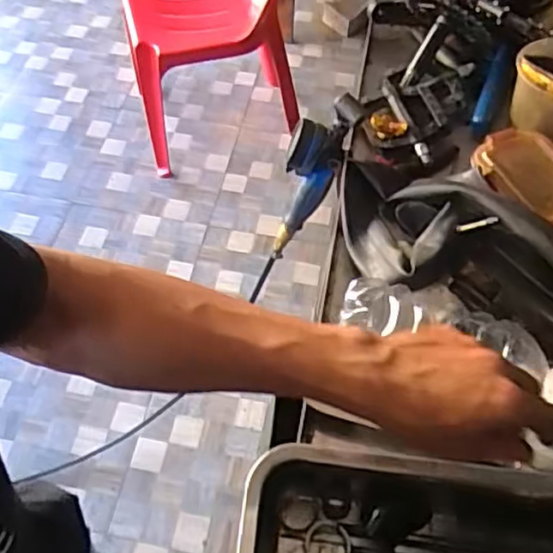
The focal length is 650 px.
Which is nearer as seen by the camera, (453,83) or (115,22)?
(453,83)

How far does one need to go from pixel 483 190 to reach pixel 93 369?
442 mm

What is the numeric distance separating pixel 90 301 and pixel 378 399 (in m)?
0.197

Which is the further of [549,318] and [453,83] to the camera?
[453,83]

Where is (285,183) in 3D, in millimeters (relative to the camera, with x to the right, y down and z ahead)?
(26, -270, 1843)

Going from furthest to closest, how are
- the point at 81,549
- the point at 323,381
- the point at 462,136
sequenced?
the point at 462,136
the point at 81,549
the point at 323,381

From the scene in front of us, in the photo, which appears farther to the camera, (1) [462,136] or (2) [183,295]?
(1) [462,136]

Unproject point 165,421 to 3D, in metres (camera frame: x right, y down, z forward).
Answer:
(-0.245, 0.310, 1.481)

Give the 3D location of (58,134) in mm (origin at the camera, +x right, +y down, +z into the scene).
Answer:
(-657, -432, 1921)

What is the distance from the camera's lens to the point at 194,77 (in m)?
2.013

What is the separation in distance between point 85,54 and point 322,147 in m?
1.617

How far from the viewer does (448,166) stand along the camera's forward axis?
2.611 feet

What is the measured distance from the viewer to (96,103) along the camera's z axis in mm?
1963

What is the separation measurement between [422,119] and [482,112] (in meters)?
0.085

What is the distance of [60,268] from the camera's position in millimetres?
431

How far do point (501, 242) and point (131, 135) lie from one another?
1.439m

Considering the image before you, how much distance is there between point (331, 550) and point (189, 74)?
178.8 cm

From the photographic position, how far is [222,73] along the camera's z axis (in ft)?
6.734

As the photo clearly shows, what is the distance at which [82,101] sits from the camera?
197.7 centimetres

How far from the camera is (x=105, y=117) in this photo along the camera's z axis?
6.314 feet

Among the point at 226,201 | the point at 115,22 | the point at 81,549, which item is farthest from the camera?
the point at 115,22

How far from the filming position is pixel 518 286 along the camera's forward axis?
684mm

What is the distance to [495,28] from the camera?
2.746 feet
